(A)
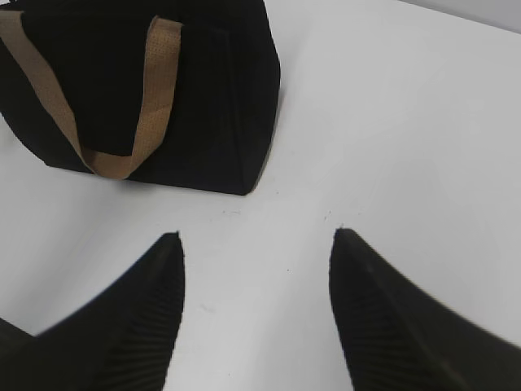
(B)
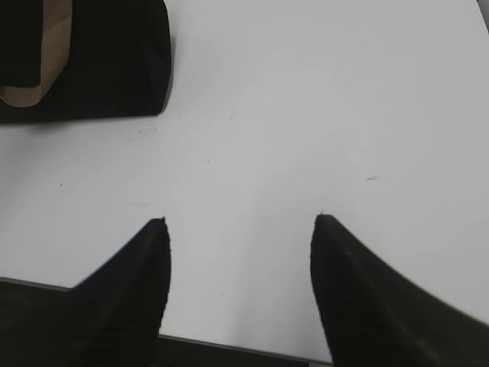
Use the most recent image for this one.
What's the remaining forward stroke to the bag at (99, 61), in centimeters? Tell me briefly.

30.7cm ahead.

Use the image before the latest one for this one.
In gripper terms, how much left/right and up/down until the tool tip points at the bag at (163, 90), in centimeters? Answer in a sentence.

That's 7.5cm to the left and 0.4cm up.

